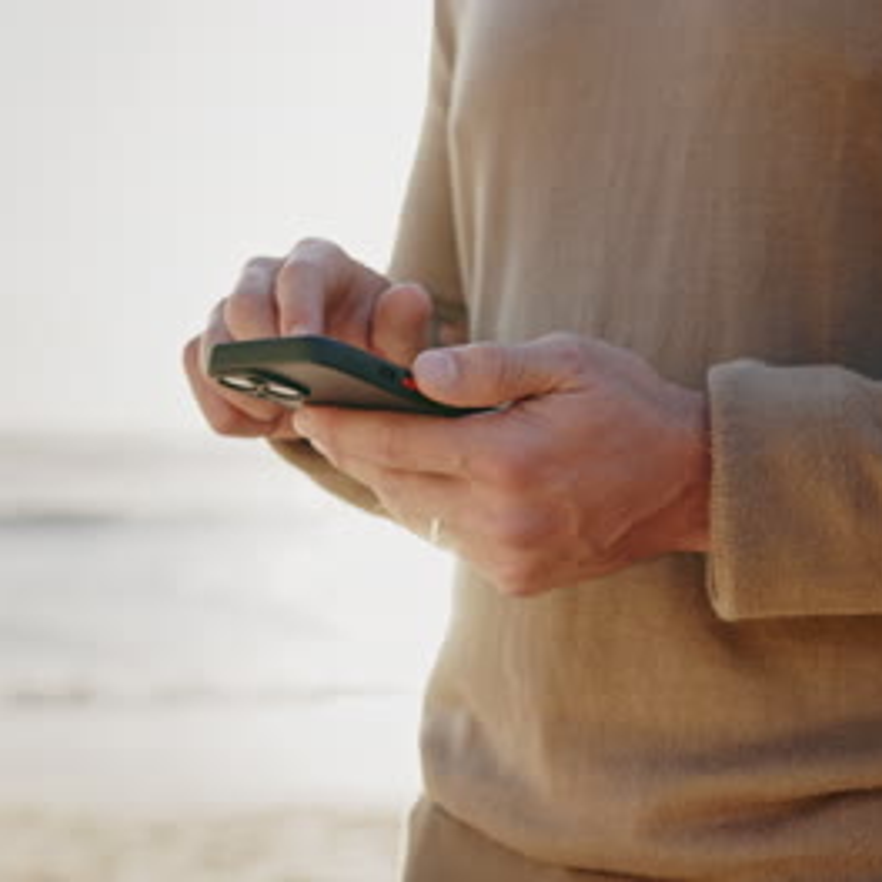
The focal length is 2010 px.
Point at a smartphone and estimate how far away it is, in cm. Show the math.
Location: (322, 375)
Endpoints: (208, 355), (486, 409)
Size in pixels = √((486 - 208)² + (409 - 355)²) = 283 px
Actual size ≈ 12.5 cm
Distance from the camera = focal length · actual size / size in pixels = 2010 · 12.5 / 283 = 88.8 cm
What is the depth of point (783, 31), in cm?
96.2
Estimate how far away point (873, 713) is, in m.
0.937
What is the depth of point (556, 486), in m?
0.867
